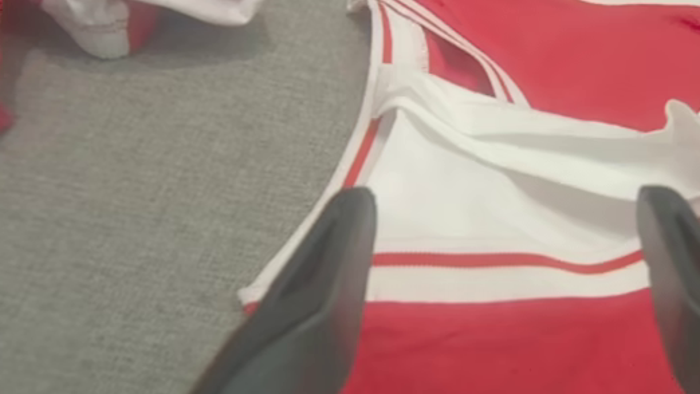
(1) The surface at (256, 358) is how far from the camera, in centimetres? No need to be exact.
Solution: Around 8 centimetres.
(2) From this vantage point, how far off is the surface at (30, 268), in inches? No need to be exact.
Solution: 7 inches, roughly.
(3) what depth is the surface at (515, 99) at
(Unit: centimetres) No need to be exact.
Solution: 23 centimetres from the camera.
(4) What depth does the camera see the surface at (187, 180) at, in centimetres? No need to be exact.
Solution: Somewhere near 21 centimetres.
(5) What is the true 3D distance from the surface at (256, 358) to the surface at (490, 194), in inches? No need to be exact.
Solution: Somewhere around 5 inches.
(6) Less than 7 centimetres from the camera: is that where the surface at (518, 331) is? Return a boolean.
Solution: false
